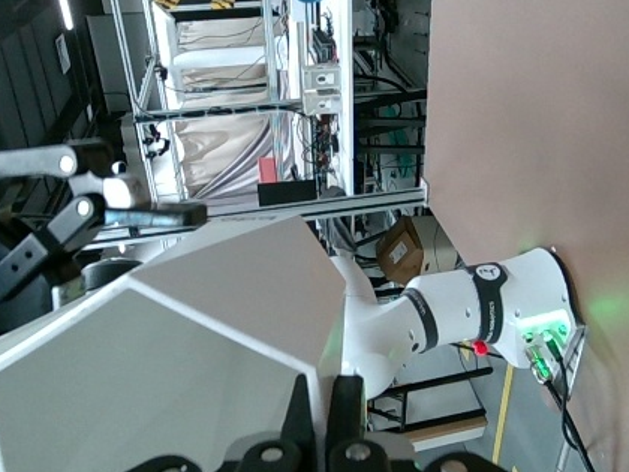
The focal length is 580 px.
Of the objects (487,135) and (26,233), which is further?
(487,135)

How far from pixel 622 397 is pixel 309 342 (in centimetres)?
80.7

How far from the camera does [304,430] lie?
0.133 m

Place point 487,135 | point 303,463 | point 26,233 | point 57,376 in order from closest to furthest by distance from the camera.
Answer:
1. point 303,463
2. point 57,376
3. point 26,233
4. point 487,135

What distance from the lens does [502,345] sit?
2.998ft

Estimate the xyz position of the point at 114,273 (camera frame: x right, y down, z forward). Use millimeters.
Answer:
(-95, 17, 289)

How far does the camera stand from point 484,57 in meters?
1.103

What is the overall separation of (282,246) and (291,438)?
0.084 m

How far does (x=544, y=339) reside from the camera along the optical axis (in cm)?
88.5

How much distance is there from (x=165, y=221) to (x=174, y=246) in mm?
90

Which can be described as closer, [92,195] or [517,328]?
[92,195]

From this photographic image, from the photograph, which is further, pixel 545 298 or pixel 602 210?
pixel 545 298

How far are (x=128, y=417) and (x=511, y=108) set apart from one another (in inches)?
38.40

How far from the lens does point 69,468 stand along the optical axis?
0.171 m

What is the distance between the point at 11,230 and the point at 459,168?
1.149 metres

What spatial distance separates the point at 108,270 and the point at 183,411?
4.43 inches

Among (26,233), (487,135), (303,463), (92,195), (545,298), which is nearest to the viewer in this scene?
(303,463)

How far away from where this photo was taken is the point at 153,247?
0.316 m

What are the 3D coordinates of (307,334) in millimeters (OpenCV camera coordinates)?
(-2, 26, 157)

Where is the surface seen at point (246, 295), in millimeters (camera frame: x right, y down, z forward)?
(-19, 17, 166)

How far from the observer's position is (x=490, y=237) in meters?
1.206

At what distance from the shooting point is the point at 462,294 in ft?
2.881

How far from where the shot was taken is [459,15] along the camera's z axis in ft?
3.959
